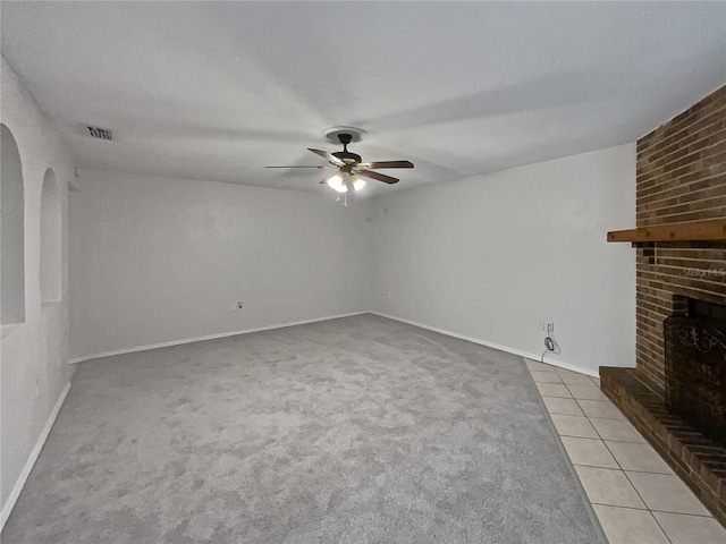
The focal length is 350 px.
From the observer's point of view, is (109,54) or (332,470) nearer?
(109,54)

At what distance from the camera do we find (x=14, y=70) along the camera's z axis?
1.84 m

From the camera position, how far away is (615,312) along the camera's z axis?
325 cm

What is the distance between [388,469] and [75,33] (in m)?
2.69

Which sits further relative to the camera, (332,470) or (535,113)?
(535,113)

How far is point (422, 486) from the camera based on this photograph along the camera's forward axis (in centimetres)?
190

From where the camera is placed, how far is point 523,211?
3.98m

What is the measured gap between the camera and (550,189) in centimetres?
373

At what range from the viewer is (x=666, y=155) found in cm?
265

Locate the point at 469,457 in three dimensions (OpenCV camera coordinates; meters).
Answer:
(0.66, 1.16, 2.16)

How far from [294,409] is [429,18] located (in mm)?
2681

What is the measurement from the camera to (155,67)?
5.91ft

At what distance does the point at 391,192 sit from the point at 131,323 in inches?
162

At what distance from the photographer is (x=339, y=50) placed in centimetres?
166

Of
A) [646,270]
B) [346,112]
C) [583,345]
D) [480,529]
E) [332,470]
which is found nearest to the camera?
[480,529]

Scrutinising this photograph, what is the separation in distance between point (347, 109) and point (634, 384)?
3.04 meters

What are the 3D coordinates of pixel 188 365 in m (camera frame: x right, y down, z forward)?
(-1.91, 1.03, 3.79)

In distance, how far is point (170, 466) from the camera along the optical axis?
2.08 metres

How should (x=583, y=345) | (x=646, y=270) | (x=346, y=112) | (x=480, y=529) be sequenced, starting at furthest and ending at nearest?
(x=583, y=345) > (x=646, y=270) > (x=346, y=112) > (x=480, y=529)

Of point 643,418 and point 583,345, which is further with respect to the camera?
point 583,345

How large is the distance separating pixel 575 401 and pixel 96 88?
13.4 ft

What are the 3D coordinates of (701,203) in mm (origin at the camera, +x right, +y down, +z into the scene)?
(2267, -460, 2318)

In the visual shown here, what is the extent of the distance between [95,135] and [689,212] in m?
4.55
